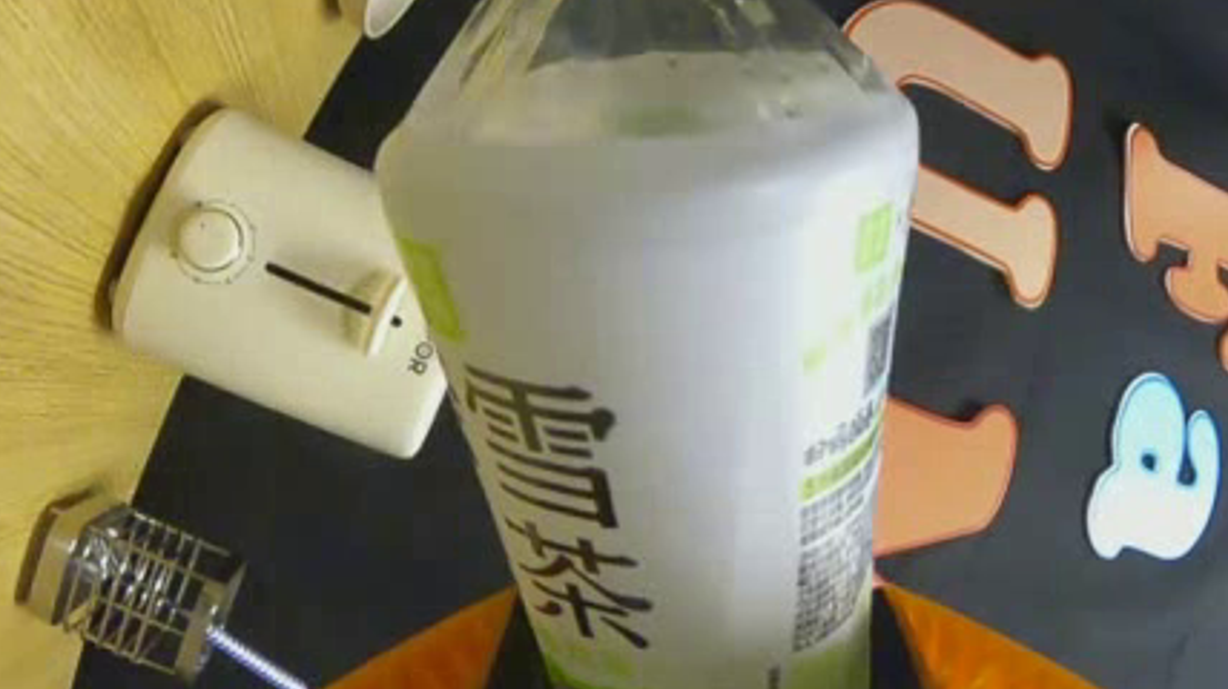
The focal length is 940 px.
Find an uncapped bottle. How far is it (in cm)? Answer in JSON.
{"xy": [661, 343], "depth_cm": 8.0}
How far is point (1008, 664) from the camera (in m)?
0.109
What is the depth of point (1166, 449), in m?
0.920
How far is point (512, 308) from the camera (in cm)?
8.2
